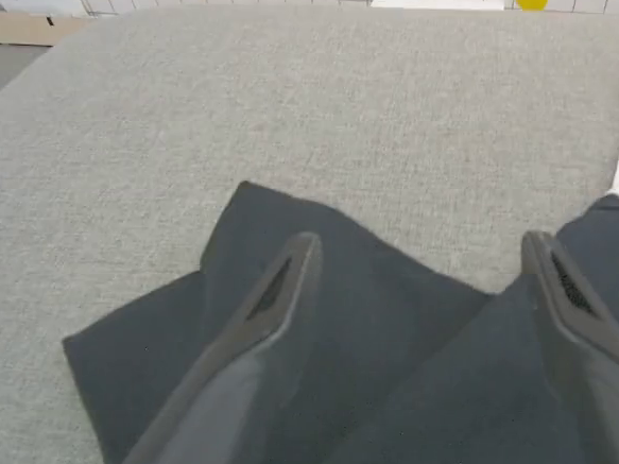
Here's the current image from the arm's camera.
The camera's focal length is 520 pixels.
Prompt: Straight-line distance, the spot at pixel 211,57 to the spot at pixel 436,148?
A: 30 centimetres
B: 50 centimetres
C: 18 centimetres
Response: C

Prompt: i need the depth for the spot at pixel 58,305
A: 13 centimetres
B: 23 centimetres
Response: B

Prompt: Estimate how far the spot at pixel 58,305 lies from the spot at pixel 307,449 in the physical scene.
A: 13 centimetres
B: 7 centimetres
C: 22 centimetres
D: 37 centimetres
Response: A

Prompt: How far is the spot at pixel 307,449 from where the picture was taken?
A: 7 centimetres
B: 17 centimetres
C: 11 centimetres
Response: B

Prompt: If I'm looking through this camera, how far away is the spot at pixel 72,82?
A: 37 centimetres
B: 19 centimetres
C: 10 centimetres
Response: A

Prompt: What's the z-distance of the spot at pixel 211,57 from the camera?
A: 65 centimetres
B: 35 centimetres
Response: B

Prompt: What's the distance to the spot at pixel 448,166 from the camera position?
A: 81 centimetres
B: 13 centimetres
C: 24 centimetres
D: 44 centimetres
Response: C

Prompt: distance from camera to the spot at pixel 537,136?
A: 13 centimetres
B: 25 centimetres
C: 48 centimetres
Response: B

